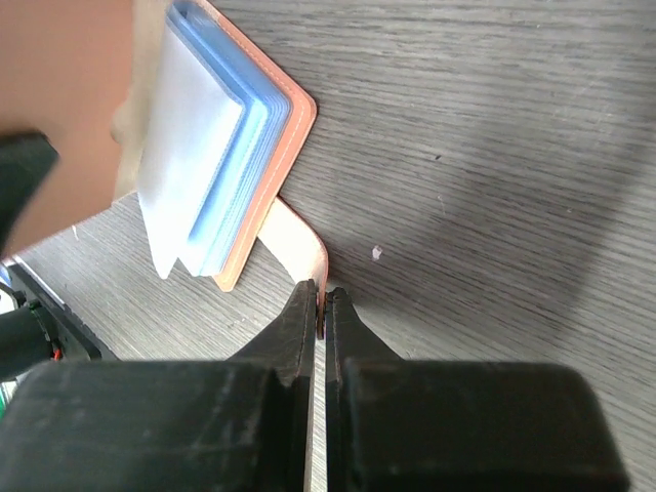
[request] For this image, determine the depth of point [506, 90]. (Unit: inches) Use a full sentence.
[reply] The range from the camera to point [506, 90] is 3.9 inches.
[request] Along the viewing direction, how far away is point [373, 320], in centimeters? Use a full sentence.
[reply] The camera sees point [373, 320] at a depth of 14.5 centimeters.
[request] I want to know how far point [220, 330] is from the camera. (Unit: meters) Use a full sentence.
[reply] From where the picture was taken, point [220, 330] is about 0.215 meters away.
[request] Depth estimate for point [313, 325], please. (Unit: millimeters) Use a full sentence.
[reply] Point [313, 325] sits 102 millimeters from the camera.
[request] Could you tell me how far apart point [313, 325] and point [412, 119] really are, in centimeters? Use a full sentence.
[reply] In the real scene, point [313, 325] and point [412, 119] are separated by 6.5 centimeters, point to point.
